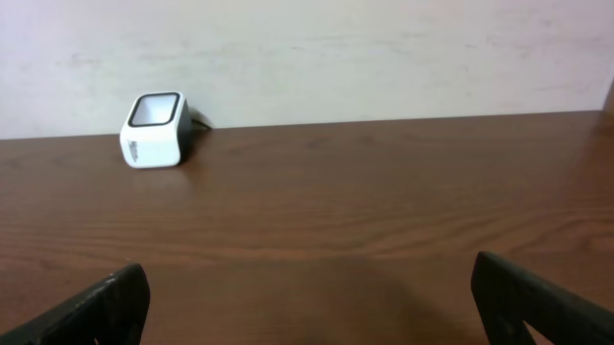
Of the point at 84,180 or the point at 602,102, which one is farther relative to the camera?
the point at 602,102

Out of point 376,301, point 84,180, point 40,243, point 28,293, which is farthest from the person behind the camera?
point 84,180

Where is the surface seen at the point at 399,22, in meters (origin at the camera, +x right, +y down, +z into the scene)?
(0.152, -0.248, 0.524)

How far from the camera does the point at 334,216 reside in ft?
1.238

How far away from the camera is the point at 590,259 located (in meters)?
0.305

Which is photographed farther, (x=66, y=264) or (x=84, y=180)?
(x=84, y=180)

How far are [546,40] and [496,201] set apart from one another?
1.142ft

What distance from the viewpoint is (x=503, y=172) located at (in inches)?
17.40

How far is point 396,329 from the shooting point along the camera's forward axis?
0.831 feet

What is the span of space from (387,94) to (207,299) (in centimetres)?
46.3

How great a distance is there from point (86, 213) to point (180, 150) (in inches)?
5.99

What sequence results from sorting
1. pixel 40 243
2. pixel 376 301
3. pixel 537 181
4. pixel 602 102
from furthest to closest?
pixel 602 102 → pixel 537 181 → pixel 40 243 → pixel 376 301

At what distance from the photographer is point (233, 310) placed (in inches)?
10.83

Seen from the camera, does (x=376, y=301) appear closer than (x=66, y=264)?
Yes

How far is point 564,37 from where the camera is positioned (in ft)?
1.758

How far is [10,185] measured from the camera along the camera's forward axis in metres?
0.473

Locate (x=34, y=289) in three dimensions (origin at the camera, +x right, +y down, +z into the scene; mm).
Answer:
(-264, 114, 302)

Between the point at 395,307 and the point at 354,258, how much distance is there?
0.208 ft

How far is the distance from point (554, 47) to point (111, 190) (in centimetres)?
75.1

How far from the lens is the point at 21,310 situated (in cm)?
28.3

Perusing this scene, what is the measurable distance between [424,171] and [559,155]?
8.32 inches

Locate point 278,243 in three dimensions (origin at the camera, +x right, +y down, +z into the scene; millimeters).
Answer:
(-31, 77, 343)

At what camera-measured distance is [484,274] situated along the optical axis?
0.287 feet
